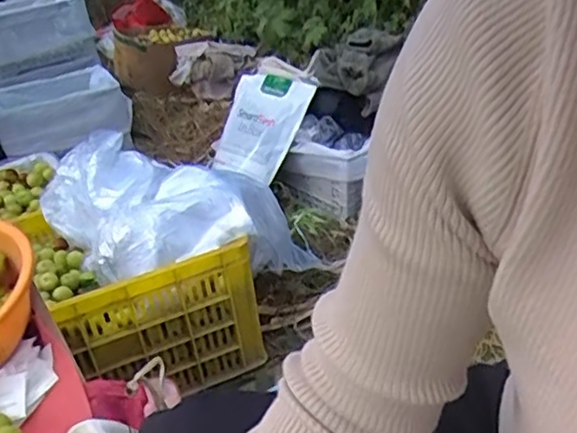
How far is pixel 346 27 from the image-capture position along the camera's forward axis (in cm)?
229.3

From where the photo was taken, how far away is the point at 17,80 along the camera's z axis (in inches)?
89.43

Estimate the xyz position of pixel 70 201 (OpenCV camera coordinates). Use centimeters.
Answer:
(-43.6, -3.0, 126.2)

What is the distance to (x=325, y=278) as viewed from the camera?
4.538 ft

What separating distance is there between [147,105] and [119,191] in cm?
125.5

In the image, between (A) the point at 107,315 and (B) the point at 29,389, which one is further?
(A) the point at 107,315

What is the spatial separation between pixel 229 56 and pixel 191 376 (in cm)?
165.6

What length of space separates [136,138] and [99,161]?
107.7cm

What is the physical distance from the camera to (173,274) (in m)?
1.056

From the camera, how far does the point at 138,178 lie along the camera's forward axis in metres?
1.250

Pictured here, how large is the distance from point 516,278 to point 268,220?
3.214 feet

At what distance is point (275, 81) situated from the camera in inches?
71.34

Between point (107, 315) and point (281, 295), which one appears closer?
point (107, 315)

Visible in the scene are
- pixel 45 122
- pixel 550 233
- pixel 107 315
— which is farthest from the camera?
pixel 45 122

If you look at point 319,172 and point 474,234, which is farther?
point 319,172

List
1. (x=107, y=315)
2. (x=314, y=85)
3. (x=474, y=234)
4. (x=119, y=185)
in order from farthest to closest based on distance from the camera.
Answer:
(x=314, y=85)
(x=119, y=185)
(x=107, y=315)
(x=474, y=234)

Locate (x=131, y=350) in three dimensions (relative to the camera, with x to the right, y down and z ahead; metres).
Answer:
(-0.270, 0.230, 1.085)

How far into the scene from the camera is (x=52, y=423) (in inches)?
24.77

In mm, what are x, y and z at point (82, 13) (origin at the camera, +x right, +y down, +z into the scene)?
(-780, -770, 2387)

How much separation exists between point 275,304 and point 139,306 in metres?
0.347

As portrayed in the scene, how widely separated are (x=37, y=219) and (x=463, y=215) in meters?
1.183

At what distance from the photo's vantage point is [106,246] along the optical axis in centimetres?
108.0

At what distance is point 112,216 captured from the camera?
3.611ft
